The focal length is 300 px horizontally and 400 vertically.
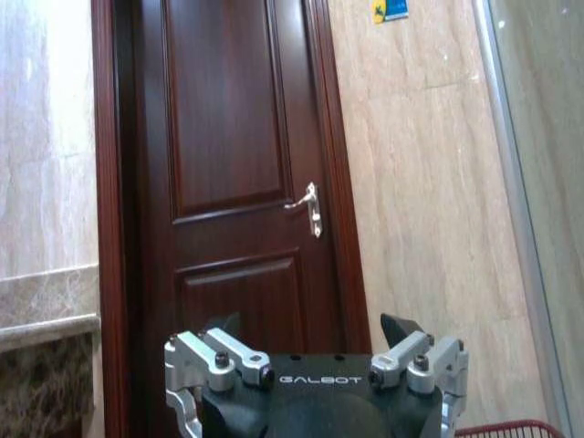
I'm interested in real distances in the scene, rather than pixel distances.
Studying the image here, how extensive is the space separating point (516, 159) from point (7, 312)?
1598 millimetres

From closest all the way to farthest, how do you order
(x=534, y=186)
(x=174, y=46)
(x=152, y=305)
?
(x=534, y=186) → (x=152, y=305) → (x=174, y=46)

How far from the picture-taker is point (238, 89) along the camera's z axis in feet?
3.633

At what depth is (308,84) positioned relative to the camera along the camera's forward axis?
1.092 meters

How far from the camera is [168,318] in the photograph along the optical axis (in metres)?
1.009

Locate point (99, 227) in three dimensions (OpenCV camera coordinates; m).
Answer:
(-0.629, 0.017, 0.936)

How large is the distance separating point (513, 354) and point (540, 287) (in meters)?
0.163

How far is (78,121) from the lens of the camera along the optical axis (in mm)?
1007

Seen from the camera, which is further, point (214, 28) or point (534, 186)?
point (214, 28)

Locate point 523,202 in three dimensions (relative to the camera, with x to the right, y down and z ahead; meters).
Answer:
(0.675, -0.042, 0.885)

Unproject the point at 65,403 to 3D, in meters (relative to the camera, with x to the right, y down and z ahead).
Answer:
(-0.611, 0.362, 0.776)

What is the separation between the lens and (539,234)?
2.831 ft

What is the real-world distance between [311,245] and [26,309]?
0.904 m

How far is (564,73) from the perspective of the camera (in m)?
0.974

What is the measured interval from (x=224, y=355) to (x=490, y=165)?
3.422ft

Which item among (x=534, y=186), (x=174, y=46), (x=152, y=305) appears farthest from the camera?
(x=174, y=46)

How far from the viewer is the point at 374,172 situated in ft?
3.135

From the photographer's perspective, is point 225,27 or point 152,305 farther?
point 225,27

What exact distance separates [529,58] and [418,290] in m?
0.678

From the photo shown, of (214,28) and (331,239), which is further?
(214,28)

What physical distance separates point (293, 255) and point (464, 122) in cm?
64.8

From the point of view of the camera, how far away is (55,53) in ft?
3.395

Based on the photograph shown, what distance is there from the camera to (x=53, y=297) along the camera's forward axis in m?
0.912
